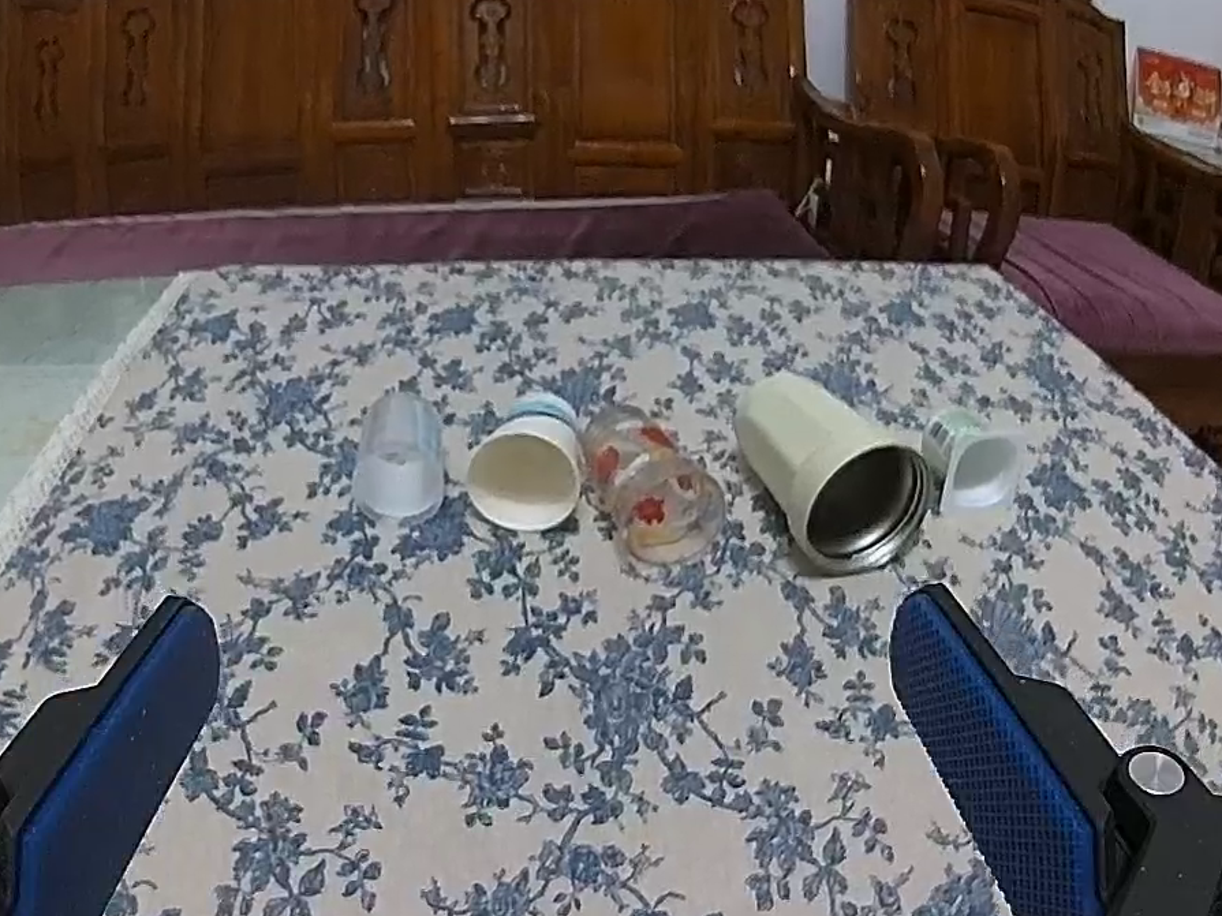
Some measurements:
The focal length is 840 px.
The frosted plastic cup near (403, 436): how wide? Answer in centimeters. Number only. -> 5.4
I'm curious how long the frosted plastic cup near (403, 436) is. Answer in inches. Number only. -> 3.4
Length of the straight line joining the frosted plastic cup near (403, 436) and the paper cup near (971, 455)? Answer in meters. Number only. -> 0.383
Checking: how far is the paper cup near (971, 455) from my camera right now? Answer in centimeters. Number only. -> 52.7
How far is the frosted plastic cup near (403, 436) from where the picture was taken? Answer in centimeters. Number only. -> 52.6
